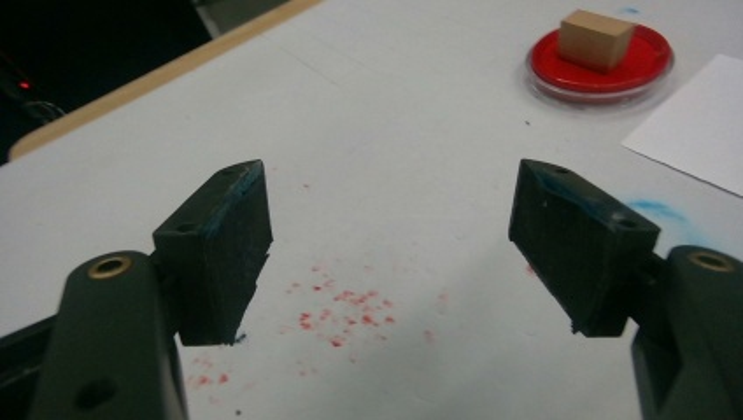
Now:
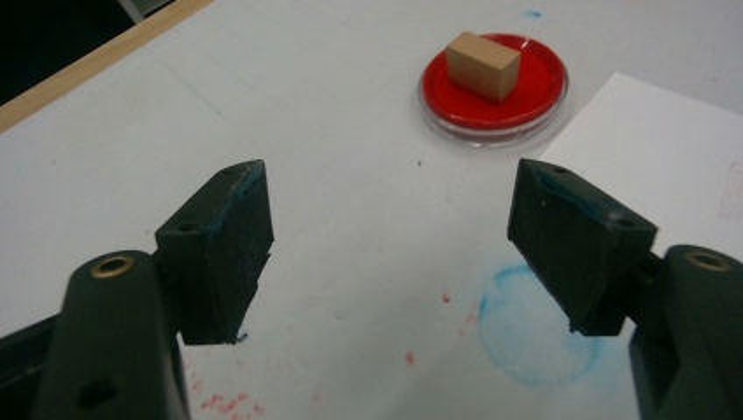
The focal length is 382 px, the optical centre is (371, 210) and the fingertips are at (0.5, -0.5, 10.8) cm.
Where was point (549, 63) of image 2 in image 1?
[654, 43]
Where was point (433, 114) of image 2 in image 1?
[541, 80]
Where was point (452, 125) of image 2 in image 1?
[560, 89]
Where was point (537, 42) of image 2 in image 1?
[641, 26]
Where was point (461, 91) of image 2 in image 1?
[568, 64]
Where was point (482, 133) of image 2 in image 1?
[589, 97]
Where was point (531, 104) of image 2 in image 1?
[638, 74]
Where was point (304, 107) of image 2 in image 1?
[412, 79]
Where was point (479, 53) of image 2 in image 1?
[593, 25]
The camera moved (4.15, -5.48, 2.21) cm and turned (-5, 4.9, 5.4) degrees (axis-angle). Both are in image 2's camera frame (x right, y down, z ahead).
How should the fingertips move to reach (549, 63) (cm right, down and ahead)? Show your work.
Same point in image 1: (654, 43)
Lens distortion: small
Corrected for the turn = (654, 43) rotated by (5, -4.9, -5.4) degrees = (600, -12)
Disparity in y = -12 - 63 = -75 px
Pixels from centre = -12 - 210 = -222 px
Depth = (focal length * move down - pixels from centre * move ahead) / disparity = (382 * (-5.48) - (-222) * 2.21) / (-75) = (-2093.36 - (-490.62)) / (-75) = -1602.74 / (-75) = 21.4 cm
Right of the camera = (x - centre x) * depth / focal length = (549 - 371) * 21.4 / 382 = 10.0 cm
Down from the camera = (y - centre y) * depth / focal length = (63 - 210) * 21.4 / 382 = -8.2 cm
From the fingertips = (right, down, depth) - fingertips = (10.0, -8.2, 21.4) - (0.5, -0.5, 10.8) = (9.5, -7.7, 10.6) cm
Would the fingertips close on that exact spot? no
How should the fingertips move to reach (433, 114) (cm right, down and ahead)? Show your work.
Same point in image 1: (541, 80)
Lens distortion: small
Corrected for the turn = (541, 80) rotated by (5, -4.9, -5.4) degrees = (494, 32)
Disparity in y = 32 - 114 = -82 px
Pixels from centre = 32 - 210 = -178 px
Depth = (focal length * move down - pixels from centre * move ahead) / disparity = (382 * (-5.48) - (-178) * 2.21) / (-82) = (-2093.36 - (-393.38)) / (-82) = -1699.98 / (-82) = 20.7 cm
Right of the camera = (x - centre x) * depth / focal length = (433 - 371) * 20.7 / 382 = 3.4 cm
Down from the camera = (y - centre y) * depth / focal length = (114 - 210) * 20.7 / 382 = -5.2 cm
From the fingertips = (right, down, depth) - fingertips = (3.4, -5.2, 20.7) - (0.5, -0.5, 10.8) = (2.9, -4.7, 9.9) cm
Would the fingertips close on that exact spot? no
